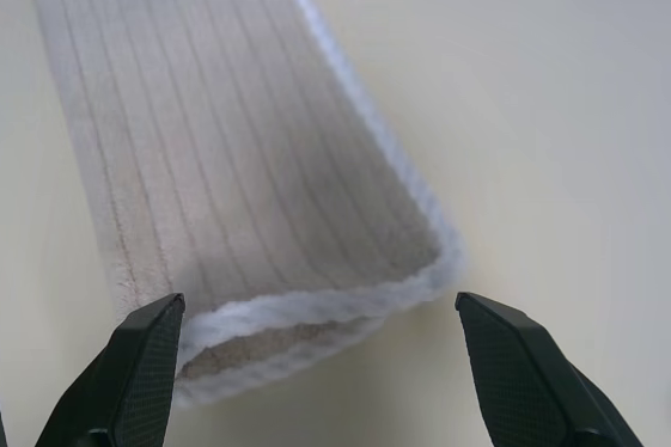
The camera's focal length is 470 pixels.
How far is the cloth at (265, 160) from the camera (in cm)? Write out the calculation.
True size ≈ 12.9 cm
Edge pixels: (91, 207), (386, 129)
Size in pixels = √((386 − 91)² + (207 − 129)²) = 305 px
Distance from the camera = focal length × true size / size in pixels = 470 × 12.9 / 305 = 19.9 cm
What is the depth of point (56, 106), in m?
0.222
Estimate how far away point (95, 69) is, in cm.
22.4
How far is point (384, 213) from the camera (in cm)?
18.5
